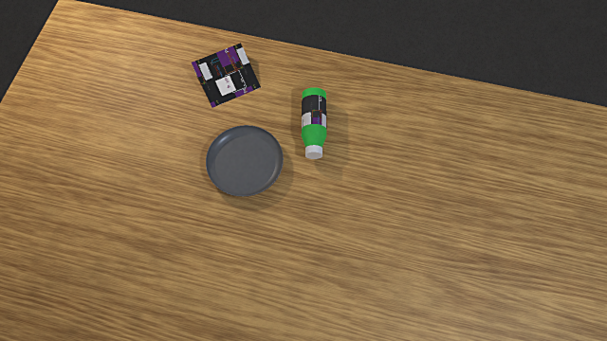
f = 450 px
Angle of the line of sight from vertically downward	22 degrees
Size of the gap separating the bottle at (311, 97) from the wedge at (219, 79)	0.084 m
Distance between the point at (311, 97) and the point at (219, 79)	0.180 m
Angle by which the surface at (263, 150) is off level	0 degrees
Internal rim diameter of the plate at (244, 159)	0.131 m
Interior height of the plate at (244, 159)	0.013 m
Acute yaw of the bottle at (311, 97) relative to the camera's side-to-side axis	89 degrees
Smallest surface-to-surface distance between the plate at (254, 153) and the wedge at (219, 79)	0.065 m
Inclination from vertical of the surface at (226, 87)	67 degrees
